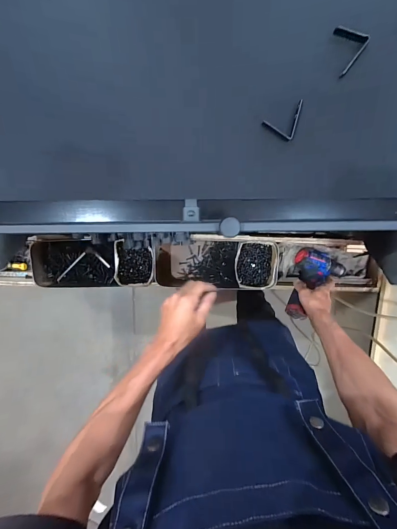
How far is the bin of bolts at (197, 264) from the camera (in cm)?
75.8
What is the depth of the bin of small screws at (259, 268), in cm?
72.9
